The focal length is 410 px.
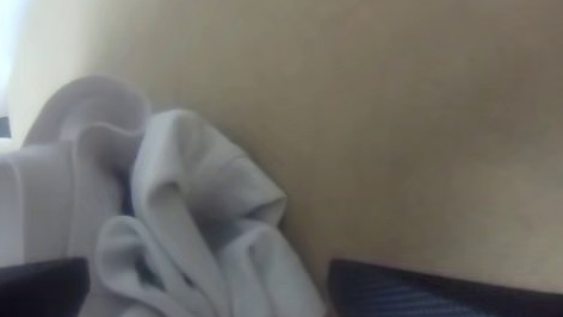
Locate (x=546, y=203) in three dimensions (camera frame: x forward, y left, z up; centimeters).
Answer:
(9.0, -7.0, -1.1)

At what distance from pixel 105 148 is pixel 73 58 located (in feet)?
0.749

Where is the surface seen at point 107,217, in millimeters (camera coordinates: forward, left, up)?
(127, 57, -20)

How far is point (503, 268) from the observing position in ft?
0.332

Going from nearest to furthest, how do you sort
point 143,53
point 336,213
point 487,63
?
point 487,63
point 336,213
point 143,53

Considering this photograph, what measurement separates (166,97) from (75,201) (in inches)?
4.00

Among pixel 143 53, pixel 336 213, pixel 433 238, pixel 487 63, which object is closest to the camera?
pixel 487 63

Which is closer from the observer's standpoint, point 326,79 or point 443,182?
point 443,182

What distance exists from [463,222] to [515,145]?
2.7cm

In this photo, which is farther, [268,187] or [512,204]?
[268,187]

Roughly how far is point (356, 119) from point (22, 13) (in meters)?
0.878

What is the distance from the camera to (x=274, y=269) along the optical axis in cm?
14.8

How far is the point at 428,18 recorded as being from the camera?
0.106 metres

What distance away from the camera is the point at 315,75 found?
0.455ft

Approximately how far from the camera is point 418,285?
73mm

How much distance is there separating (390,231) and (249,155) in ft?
0.227

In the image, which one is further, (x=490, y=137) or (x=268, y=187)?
(x=268, y=187)

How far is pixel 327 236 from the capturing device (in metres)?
0.147

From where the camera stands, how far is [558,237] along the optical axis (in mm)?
88

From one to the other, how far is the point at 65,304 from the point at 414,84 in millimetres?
110

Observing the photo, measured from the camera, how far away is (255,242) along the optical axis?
14.7 centimetres

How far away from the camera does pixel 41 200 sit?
0.367 ft

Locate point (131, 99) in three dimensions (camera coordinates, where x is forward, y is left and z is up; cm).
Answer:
(14.7, 5.6, 2.3)
